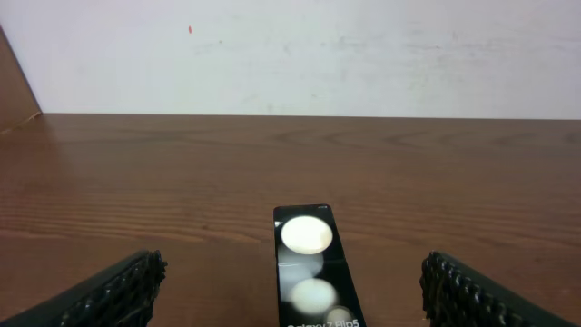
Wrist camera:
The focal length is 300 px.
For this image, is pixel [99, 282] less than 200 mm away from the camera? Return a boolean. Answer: True
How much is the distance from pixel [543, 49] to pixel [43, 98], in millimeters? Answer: Roughly 992 mm.
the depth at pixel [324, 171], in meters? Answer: Roughly 0.441 m.
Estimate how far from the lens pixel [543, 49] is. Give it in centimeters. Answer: Roughly 54.5 cm.
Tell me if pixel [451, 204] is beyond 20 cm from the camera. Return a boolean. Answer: True
